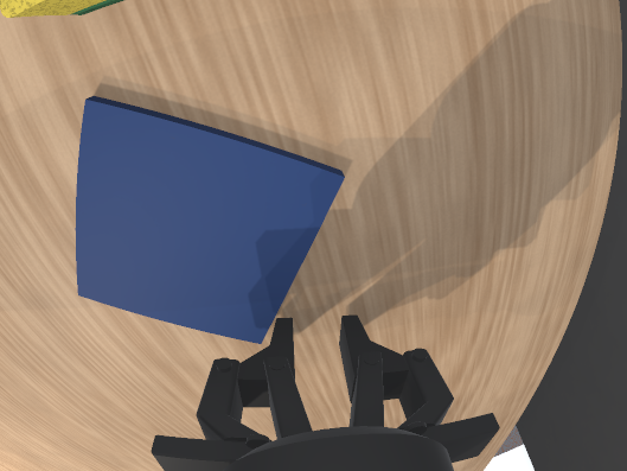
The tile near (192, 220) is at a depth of 86 mm.
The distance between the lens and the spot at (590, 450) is 491 mm.
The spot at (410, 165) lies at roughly 89 mm from the camera.
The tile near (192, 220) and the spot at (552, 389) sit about 987 mm from each other.
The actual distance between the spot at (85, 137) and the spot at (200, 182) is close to 33 mm.
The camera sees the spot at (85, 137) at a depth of 69 mm.
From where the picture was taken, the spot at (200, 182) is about 80 mm away.
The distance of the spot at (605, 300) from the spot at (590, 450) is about 389 mm.
